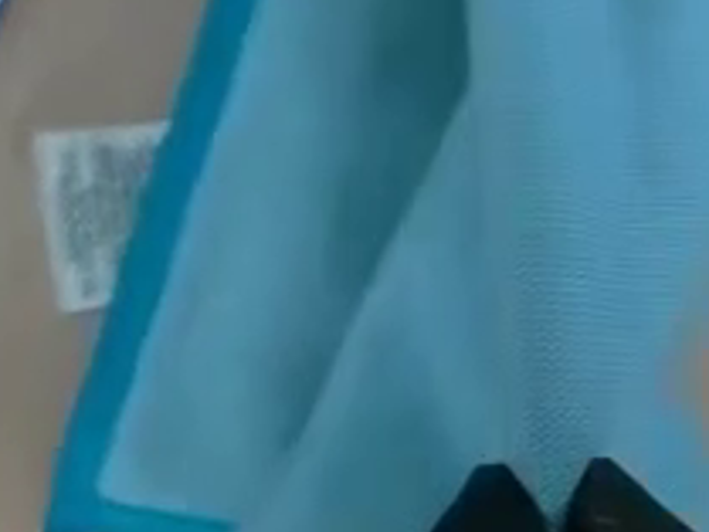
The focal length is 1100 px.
The point at (283, 201) appears at a camera distance of 15.2 centimeters.
As the crow flies, the point at (208, 150) to the point at (571, 438) is 7.4 centimeters.
The image puts the point at (195, 276) at a depth of 15.2 centimeters.
When the point at (208, 530) and the point at (612, 503) are compared by distance to the camera, the closer is the point at (612, 503).
The point at (283, 201) lies at a distance from the point at (208, 530) of about 4.6 centimeters.
From the viewpoint of this photo, the point at (208, 150) is 15.3 centimeters away.
